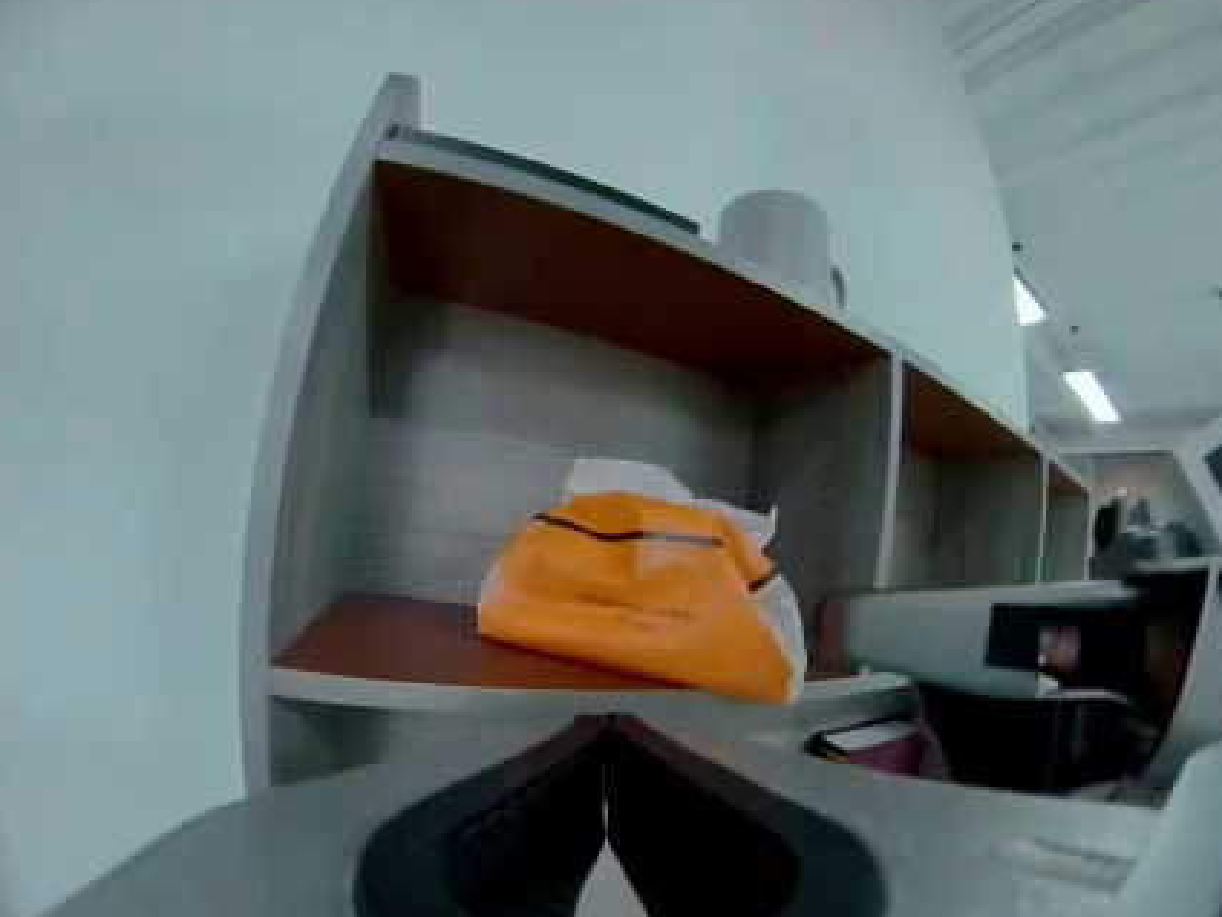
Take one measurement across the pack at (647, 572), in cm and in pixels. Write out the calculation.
Real size ≈ 14.7 cm
Endpoints: (511, 538), (796, 609)
Size in pixels = sqrt((796 - 511)^2 + (609 - 538)^2) = 294 px
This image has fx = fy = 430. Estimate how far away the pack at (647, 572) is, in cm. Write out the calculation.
Depth = focal length * real size / size in pixels = 430 * 14.7 / 294 = 21.5 cm
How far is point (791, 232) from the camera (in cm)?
24.8
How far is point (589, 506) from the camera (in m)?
0.219
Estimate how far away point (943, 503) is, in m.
0.471
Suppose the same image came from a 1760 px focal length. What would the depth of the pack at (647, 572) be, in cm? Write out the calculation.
Depth = focal length * real size / size in pixels = 1760 * 14.7 / 294 = 88.0 cm
